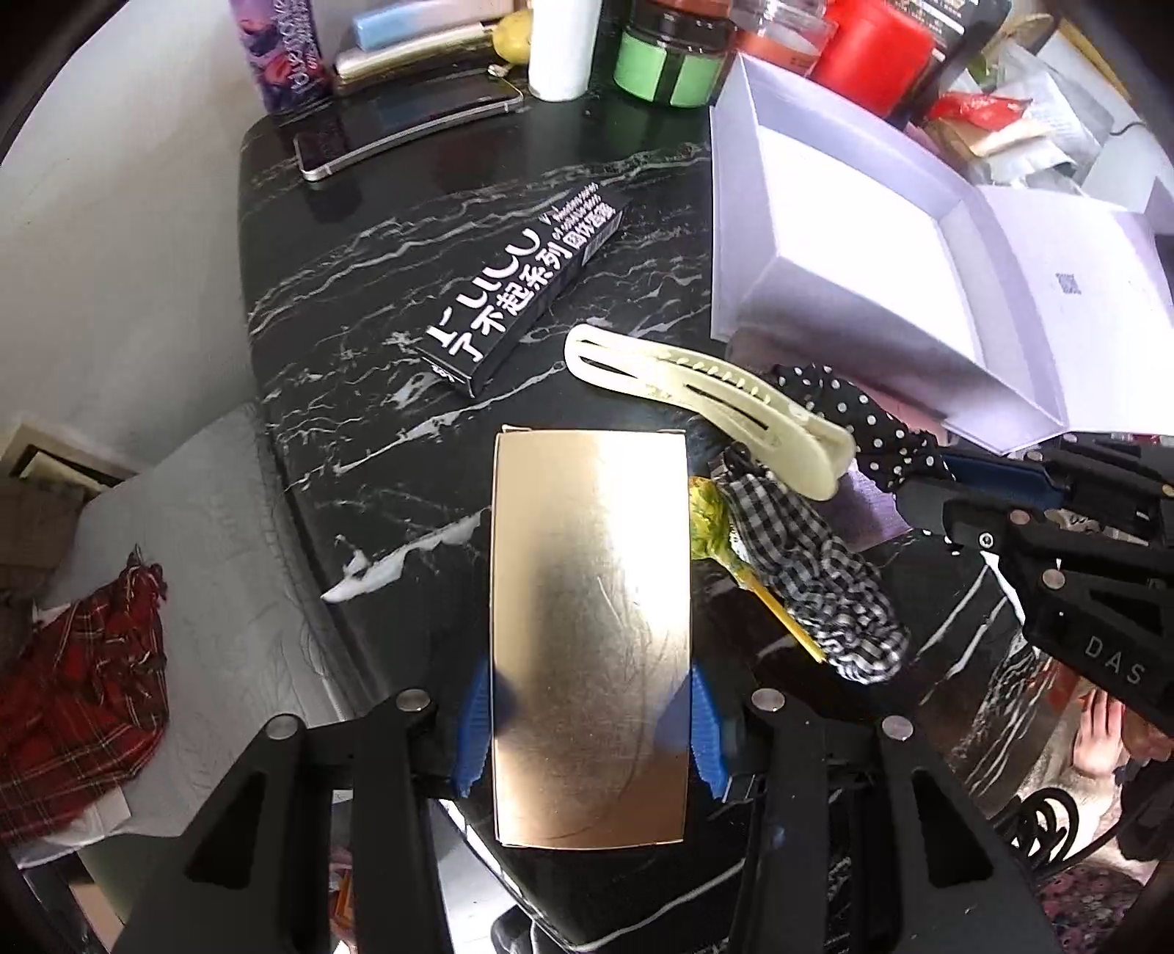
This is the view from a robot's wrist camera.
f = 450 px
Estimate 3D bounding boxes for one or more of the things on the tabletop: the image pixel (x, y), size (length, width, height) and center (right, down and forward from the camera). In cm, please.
- black gingham scrunchie: [837, 596], [9.4, 3.0, 4.4], [7.2, 3.2, 14.1] cm

